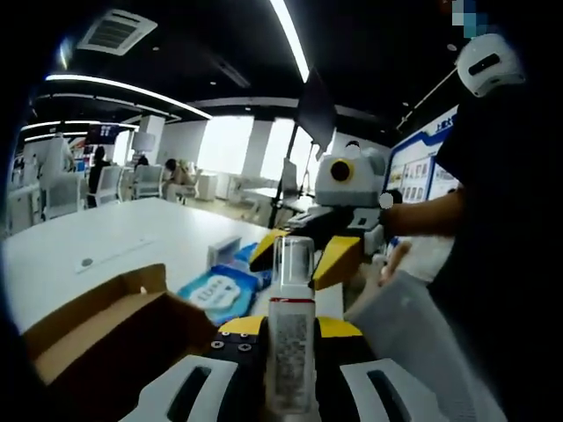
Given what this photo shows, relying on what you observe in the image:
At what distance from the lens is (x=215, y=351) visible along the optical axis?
64 millimetres

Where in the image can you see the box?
[97, 321]

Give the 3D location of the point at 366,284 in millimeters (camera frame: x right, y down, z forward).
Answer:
(439, 315, 991)

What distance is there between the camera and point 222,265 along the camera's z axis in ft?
1.27

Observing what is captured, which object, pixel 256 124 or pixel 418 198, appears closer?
pixel 418 198

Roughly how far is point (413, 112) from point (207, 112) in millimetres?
5155

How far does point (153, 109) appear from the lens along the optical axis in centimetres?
334.3

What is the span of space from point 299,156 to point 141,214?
380.1 centimetres

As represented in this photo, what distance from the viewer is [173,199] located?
8.920ft

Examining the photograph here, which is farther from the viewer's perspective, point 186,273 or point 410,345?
point 186,273

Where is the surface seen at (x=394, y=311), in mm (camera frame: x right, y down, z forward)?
(177, 139, 261)

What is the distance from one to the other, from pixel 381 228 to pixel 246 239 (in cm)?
58.1

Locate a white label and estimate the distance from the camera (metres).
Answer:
[291, 352], 0.087 metres

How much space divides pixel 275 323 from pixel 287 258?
0.04 meters

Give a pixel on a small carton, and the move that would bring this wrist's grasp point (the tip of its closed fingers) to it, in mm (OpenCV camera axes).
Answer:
[224, 250], offset (-162, -2, 316)

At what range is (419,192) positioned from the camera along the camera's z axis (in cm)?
208.0

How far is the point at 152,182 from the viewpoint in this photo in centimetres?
236.5

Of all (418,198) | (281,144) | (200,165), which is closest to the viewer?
(418,198)

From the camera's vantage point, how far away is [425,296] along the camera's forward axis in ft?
0.71

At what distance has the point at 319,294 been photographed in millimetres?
435
